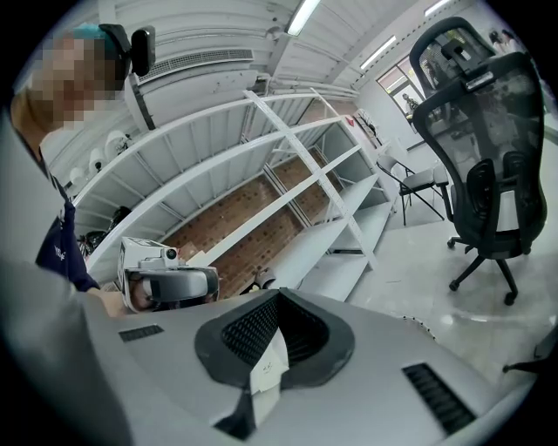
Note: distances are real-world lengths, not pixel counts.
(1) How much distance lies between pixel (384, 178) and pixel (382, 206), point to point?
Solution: 0.38 metres.
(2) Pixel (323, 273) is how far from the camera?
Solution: 1.24 metres.
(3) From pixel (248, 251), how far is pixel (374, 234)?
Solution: 1.28 metres.
